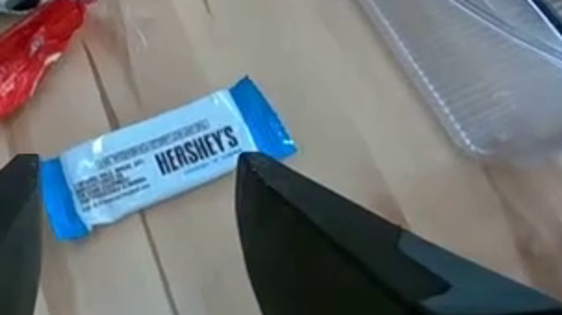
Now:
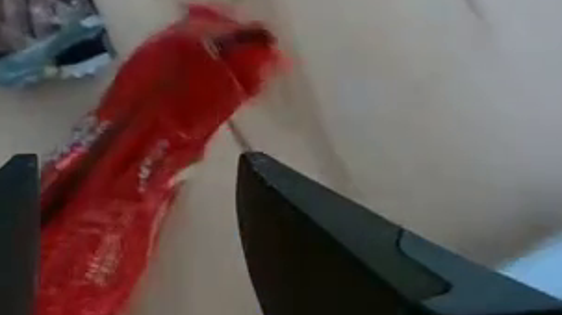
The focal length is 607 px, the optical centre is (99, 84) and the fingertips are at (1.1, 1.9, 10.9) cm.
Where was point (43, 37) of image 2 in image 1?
out of view
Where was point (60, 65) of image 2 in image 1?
[12, 9]
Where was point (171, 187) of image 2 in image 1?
[47, 64]
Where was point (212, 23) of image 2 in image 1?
out of view
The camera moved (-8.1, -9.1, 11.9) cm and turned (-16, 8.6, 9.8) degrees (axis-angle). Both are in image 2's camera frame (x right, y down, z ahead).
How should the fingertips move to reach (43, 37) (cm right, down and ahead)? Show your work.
In image 1: out of view, so can't triangulate
Depth ≈ 12.1 cm
Right of the camera = (x − centre x) × depth ÷ focal length = (43 − 99) × 12.1 ÷ 607 = -1.1 cm
Down from the camera = (y − centre y) × depth ÷ focal length = (37 − 84) × 12.1 ÷ 607 = -0.9 cm
From the fingertips = (right, down, depth) − fingertips = (-1.1, -0.9, 12.1) − (1.1, 1.9, 10.9) = (-2.2, -2.8, 1.2) cm
Between the fingers? no
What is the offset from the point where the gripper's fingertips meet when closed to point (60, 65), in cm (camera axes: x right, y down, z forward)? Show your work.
In image 1: (12, 9)
Lens distortion: small
Corrected for the turn = (12, 9) rotated by (16, -8.6, -9.8) degrees = (-123, -153)
Shift in y = -153 − 65 = -218 px
Pixels from centre = -153 − 84 = -237 px
Depth = (focal length × move down − pixels from centre × move ahead) ÷ shift = (607 × (-9.1) − (-237) × 11.9) ÷ (-218) = (-5523.7 − (-2820.3)) ÷ (-218) = -2703.4 ÷ (-218) = 12.4 cm
Right of the camera = (x − centre x) × depth ÷ focal length = (60 − 99) × 12.4 ÷ 607 = -0.8 cm
Down from the camera = (y − centre y) × depth ÷ focal length = (65 − 84) × 12.4 ÷ 607 = -0.4 cm
From the fingertips = (right, down, depth) − fingertips = (-0.8, -0.4, 12.4) − (1.1, 1.9, 10.9) = (-1.9, -2.3, 1.5) cm
Between the fingers? no
